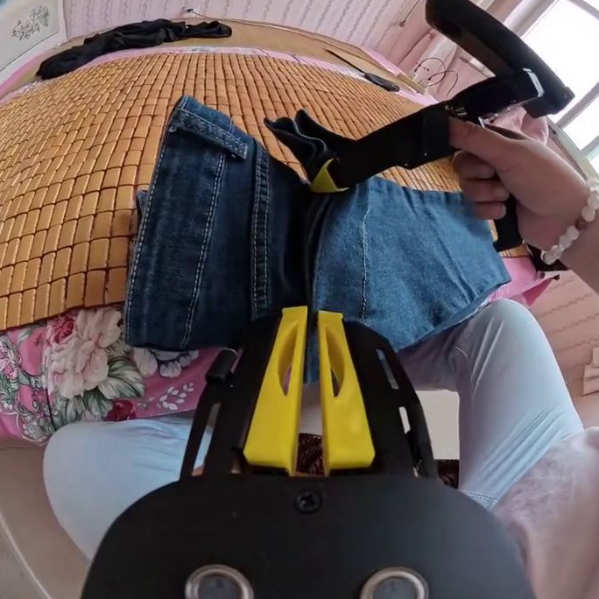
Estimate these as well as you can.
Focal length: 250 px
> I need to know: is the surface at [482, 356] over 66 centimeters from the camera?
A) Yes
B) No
B
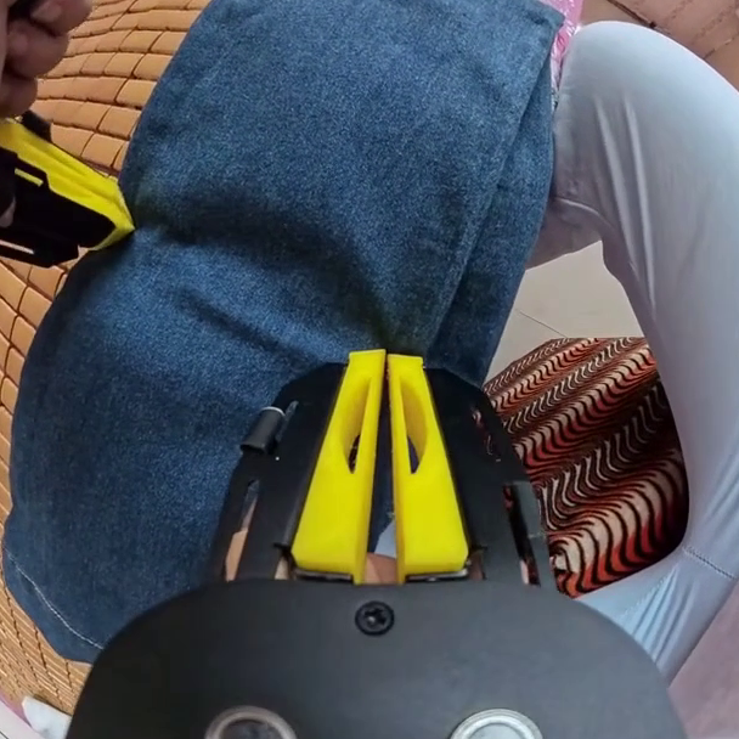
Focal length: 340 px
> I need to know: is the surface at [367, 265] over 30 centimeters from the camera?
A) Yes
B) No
B
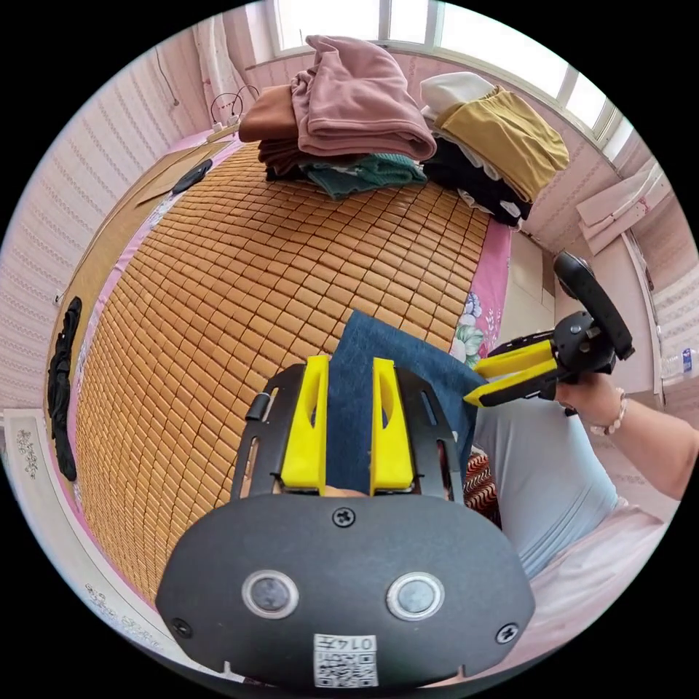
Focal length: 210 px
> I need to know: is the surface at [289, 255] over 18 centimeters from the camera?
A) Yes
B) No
A
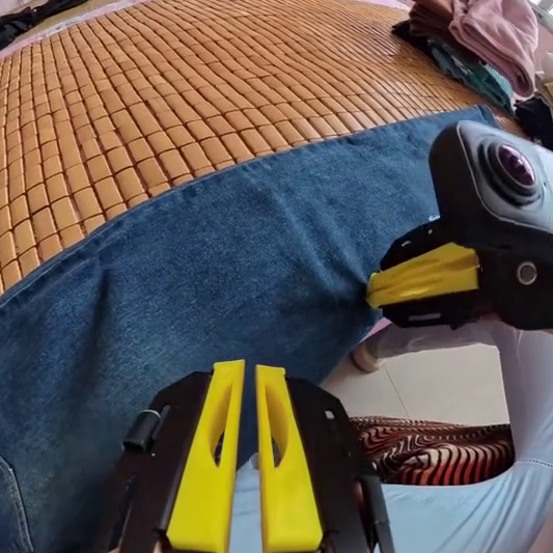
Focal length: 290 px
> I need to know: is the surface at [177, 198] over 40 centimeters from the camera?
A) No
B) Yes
A
